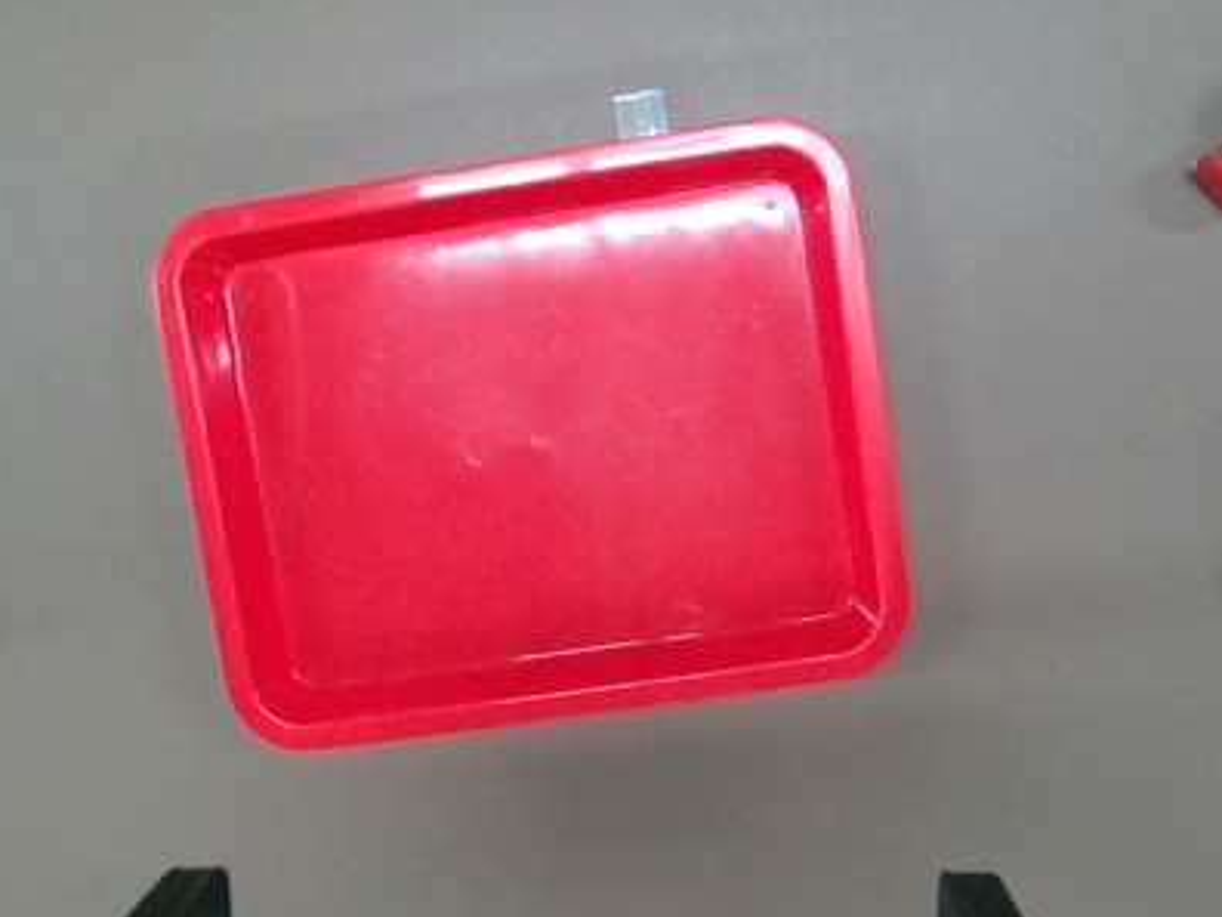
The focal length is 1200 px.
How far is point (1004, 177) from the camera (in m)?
0.572
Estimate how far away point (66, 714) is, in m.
0.618
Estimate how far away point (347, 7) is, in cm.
57.7
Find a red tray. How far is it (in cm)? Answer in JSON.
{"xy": [535, 424], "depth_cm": 59.1}
